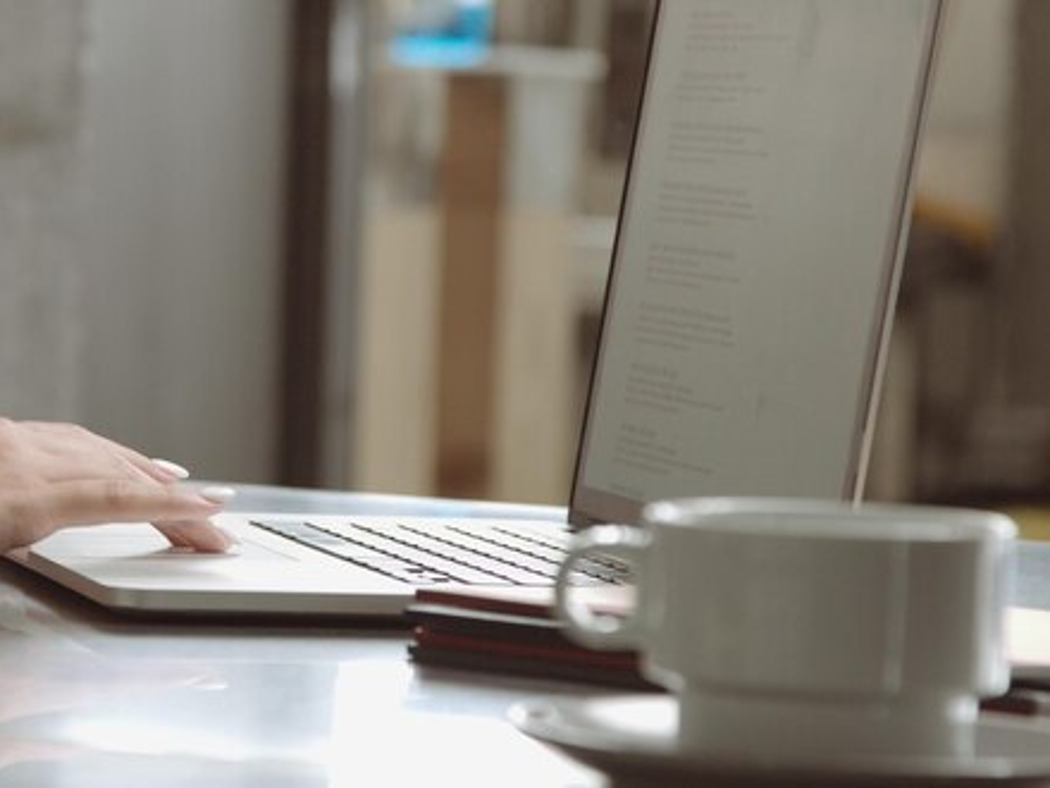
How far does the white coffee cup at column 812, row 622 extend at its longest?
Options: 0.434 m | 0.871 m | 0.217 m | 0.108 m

0.108 m

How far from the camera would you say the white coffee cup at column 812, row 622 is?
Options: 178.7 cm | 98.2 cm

98.2 cm

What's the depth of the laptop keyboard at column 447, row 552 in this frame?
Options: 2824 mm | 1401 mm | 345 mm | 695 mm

1401 mm

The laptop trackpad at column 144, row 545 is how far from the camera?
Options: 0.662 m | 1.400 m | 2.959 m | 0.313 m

1.400 m

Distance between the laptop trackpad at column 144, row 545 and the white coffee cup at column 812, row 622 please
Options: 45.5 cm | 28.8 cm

45.5 cm

